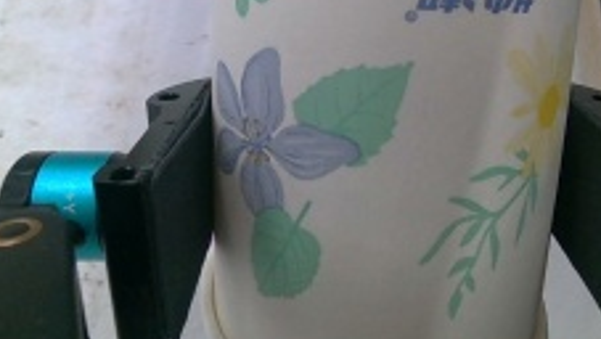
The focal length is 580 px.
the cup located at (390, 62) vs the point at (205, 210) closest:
The cup located at (390, 62)
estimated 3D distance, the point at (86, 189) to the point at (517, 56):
0.06 m
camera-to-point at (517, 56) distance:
0.06 m
